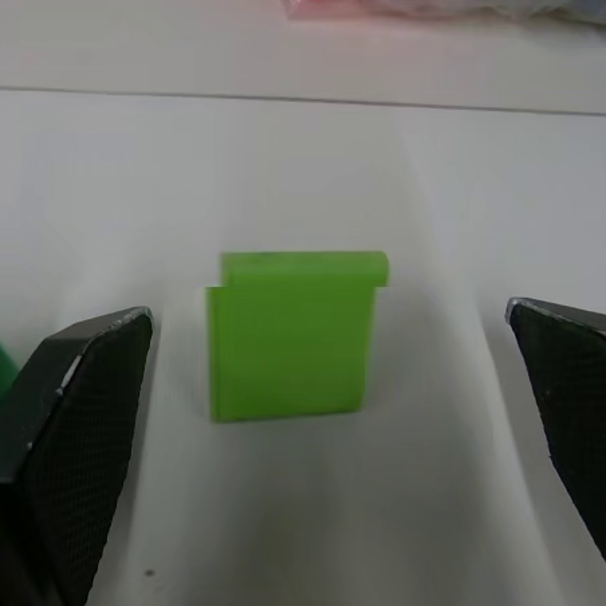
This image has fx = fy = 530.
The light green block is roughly 0.032 m across.
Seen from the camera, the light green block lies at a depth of 0.099 m.
